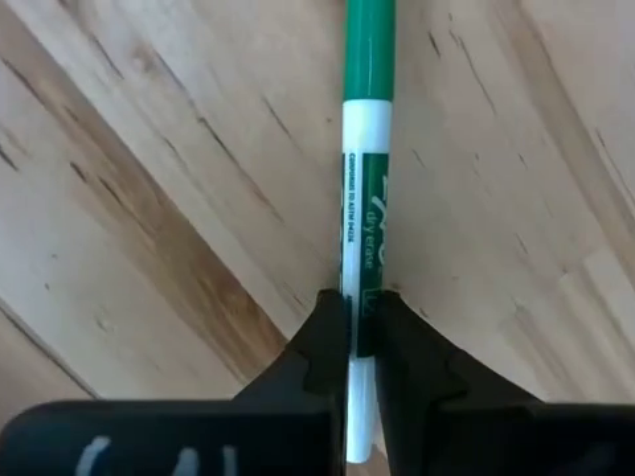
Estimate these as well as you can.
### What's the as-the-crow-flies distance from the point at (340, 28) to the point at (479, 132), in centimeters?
The distance is about 4 centimeters.

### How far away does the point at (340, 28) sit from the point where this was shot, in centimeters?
Looks like 9 centimeters.

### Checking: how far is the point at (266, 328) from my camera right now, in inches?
Somewhere near 4 inches.

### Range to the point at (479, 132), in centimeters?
The camera is 10 centimeters from the point at (479, 132).

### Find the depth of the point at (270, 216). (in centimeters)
Depth: 9 centimeters.

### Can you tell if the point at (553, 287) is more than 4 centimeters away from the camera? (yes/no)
yes

